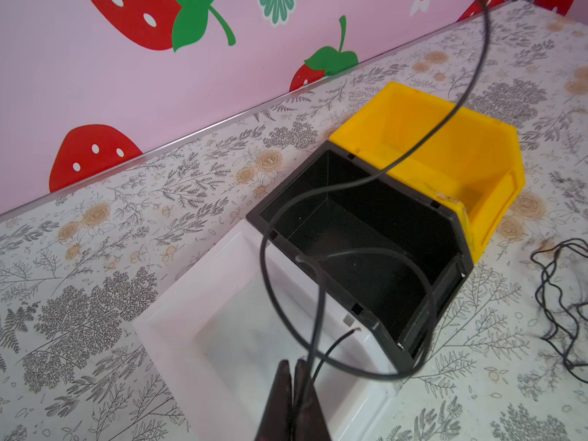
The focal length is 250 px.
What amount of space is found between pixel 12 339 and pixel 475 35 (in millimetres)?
826

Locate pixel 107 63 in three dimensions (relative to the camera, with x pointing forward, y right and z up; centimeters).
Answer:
(33.8, -25.0, 19.6)

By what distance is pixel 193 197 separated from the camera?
0.35 m

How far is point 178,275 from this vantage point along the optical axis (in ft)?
0.97

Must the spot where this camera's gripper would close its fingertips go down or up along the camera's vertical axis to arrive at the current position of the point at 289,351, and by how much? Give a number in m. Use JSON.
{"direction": "down", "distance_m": 0.066}

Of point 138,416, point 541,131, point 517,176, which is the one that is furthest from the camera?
point 541,131

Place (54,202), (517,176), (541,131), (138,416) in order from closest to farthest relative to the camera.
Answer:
(138,416), (517,176), (541,131), (54,202)

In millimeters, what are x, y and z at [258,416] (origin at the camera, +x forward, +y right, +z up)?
(214, -31, -164)

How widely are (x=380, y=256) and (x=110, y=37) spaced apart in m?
0.42

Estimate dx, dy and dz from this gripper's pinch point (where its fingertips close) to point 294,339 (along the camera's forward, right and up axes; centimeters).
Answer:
(15.0, 0.1, -5.7)

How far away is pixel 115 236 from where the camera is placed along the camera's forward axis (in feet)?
1.10

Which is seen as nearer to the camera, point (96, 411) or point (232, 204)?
point (96, 411)

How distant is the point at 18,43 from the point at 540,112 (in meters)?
0.68

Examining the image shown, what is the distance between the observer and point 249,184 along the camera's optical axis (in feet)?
1.16

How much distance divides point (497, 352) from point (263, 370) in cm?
21.7

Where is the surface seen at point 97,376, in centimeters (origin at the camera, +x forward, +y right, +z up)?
(24.7, -20.4, -15.1)

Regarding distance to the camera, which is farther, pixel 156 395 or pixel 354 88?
pixel 354 88

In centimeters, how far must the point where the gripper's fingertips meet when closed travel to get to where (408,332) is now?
14.3

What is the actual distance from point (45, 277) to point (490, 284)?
1.731 feet

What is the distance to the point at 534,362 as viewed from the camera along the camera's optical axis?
0.21m

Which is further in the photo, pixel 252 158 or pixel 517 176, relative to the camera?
pixel 252 158

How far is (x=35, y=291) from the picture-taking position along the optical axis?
305 millimetres

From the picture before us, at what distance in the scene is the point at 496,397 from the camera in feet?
0.67

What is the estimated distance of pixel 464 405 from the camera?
204 mm

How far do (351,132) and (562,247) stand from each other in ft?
0.77

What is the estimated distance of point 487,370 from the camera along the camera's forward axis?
21.5cm

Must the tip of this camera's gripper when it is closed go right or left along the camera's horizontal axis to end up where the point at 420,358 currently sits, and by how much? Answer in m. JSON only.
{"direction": "right", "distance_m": 0.108}
